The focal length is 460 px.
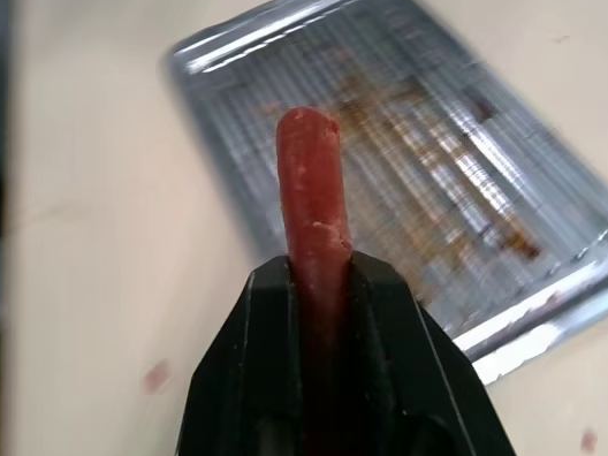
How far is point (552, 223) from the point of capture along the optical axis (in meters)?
0.187

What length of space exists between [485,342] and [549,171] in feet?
0.268

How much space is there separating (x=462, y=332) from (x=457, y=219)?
0.160 ft

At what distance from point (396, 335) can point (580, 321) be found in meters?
0.140

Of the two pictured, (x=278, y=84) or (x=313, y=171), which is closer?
(x=313, y=171)

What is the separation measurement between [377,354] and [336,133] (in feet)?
0.194

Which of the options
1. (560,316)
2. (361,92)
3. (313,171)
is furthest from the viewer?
(361,92)

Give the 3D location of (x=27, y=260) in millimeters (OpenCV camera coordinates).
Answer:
(-148, 18, 239)

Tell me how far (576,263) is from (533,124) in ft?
0.222

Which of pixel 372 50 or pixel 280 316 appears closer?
pixel 280 316

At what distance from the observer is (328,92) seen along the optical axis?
23.5 centimetres

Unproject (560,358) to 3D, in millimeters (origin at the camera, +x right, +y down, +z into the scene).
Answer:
(96, 49, 169)

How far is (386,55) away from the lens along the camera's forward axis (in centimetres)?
23.7

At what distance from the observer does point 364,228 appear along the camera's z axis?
0.203 meters

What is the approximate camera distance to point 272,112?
236 mm

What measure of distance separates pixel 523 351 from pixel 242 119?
0.167 m

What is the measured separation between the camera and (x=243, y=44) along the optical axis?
25.5 cm

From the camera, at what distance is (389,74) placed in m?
0.232

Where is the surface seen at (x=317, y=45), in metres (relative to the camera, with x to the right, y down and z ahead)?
(0.007, -0.100, 0.248)

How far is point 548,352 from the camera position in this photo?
0.171 metres

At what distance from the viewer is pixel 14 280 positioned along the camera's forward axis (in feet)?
0.775

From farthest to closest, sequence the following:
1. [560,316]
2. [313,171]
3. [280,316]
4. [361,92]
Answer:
1. [361,92]
2. [560,316]
3. [313,171]
4. [280,316]

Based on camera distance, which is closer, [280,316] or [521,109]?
[280,316]
